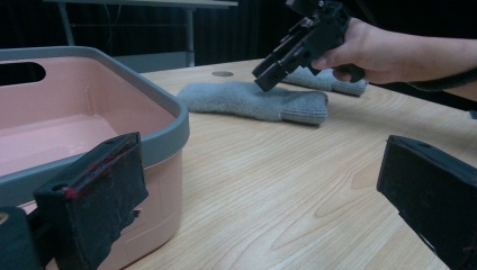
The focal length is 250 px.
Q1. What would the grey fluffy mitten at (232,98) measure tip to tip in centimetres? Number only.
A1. 22.1

